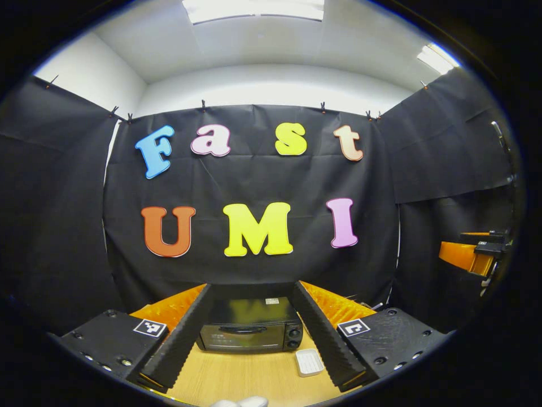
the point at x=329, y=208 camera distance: 899 mm
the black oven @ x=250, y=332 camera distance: 369 mm
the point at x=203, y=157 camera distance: 863 mm
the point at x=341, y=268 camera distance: 858 mm
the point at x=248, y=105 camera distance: 961 mm
